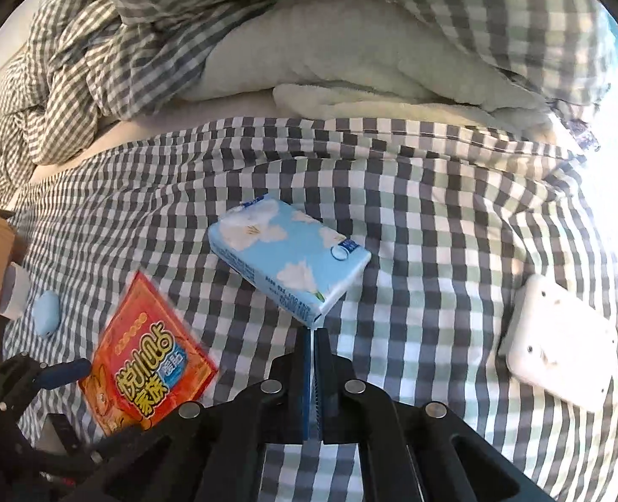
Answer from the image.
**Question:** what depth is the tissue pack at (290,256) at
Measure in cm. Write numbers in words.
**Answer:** thirteen centimetres

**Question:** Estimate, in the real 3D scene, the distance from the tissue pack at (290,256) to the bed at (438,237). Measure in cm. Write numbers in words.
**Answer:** nine centimetres

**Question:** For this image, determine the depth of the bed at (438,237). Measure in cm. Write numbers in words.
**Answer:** fourteen centimetres

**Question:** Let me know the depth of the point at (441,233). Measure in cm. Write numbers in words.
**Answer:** fourteen centimetres

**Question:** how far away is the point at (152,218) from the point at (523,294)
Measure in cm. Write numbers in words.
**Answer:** twenty-seven centimetres

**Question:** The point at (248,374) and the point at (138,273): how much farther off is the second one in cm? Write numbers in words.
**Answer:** four centimetres

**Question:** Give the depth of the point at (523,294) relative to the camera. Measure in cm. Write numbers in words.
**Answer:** eleven centimetres

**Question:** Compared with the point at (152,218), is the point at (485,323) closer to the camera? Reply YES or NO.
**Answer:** YES

